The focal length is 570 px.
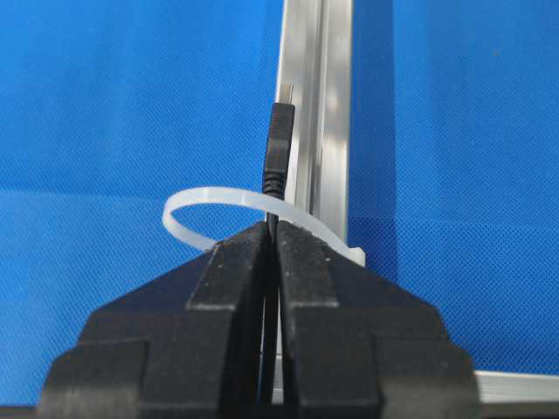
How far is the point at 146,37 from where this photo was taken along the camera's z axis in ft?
0.887

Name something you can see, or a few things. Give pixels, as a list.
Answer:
- wire (278, 148)

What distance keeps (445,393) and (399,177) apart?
0.179m

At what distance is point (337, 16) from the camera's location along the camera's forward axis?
0.770 ft

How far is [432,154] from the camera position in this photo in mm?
242

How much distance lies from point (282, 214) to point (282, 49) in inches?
3.75

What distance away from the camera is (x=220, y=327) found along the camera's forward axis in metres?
0.077

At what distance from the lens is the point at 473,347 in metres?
0.207

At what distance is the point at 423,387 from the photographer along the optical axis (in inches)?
2.62

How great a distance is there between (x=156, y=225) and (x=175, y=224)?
62 millimetres

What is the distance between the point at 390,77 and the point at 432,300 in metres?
0.106

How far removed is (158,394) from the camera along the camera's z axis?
6.5 centimetres

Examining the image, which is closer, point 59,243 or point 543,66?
point 59,243

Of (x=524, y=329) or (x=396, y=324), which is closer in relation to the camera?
(x=396, y=324)

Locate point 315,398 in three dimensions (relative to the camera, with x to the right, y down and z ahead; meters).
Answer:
(0.005, 0.021, 0.066)

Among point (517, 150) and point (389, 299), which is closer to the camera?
point (389, 299)

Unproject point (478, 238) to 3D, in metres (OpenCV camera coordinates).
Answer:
(0.080, 0.008, 0.225)

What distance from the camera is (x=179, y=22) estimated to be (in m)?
0.274
